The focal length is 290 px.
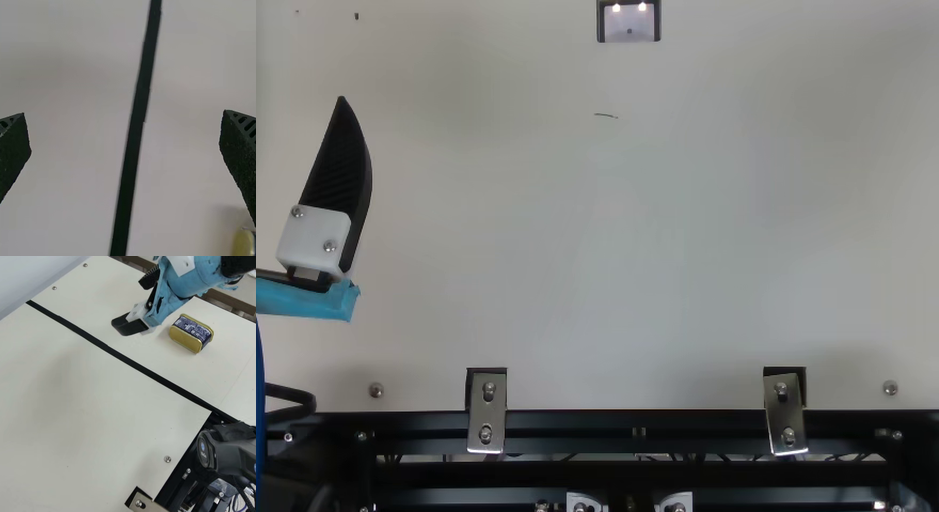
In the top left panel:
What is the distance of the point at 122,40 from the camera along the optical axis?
40.1 cm

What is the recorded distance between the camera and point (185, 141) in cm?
35.6

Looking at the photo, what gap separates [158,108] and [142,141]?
50 mm

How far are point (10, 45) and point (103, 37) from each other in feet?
0.409

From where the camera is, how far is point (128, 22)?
0.412 m

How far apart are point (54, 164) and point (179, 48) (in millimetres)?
230

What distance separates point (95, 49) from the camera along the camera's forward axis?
0.393 m

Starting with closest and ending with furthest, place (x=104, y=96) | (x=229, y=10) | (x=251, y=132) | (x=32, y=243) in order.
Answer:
(x=251, y=132)
(x=32, y=243)
(x=104, y=96)
(x=229, y=10)

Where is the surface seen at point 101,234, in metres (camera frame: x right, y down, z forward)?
(-0.028, 0.115, 0.314)

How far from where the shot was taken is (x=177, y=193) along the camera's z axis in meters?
0.334

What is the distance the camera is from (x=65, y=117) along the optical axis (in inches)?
14.04

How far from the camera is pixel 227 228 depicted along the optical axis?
32.5cm

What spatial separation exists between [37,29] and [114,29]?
10.5 centimetres

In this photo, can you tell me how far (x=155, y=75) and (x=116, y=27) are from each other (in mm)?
93

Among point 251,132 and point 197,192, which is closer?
point 251,132

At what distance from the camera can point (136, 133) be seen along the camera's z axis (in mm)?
356

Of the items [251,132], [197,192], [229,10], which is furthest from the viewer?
[229,10]

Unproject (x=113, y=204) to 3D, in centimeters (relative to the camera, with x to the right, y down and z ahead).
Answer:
(-1.6, 8.5, 32.6)

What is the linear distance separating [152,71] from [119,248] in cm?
22.4

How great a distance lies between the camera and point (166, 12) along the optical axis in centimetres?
42.4

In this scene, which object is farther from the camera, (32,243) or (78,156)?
(78,156)

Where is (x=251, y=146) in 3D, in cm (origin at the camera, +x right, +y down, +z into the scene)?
(4.0, 0.6, 9.1)
